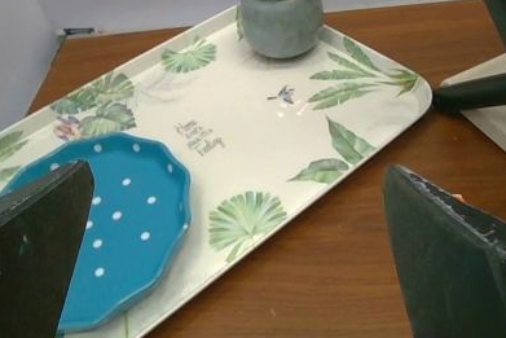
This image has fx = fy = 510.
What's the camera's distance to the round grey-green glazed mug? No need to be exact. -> It's roughly 538mm from the lens.
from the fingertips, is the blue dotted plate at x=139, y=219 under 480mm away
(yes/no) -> yes
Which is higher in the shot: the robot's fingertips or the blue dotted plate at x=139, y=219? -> The robot's fingertips are higher in the shot.
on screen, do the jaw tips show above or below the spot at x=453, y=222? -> In the picture, the jaw tips are above the spot at x=453, y=222.
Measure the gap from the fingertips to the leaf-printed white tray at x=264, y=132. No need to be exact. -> 362mm, roughly.
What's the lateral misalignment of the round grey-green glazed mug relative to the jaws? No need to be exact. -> It's 31mm right.
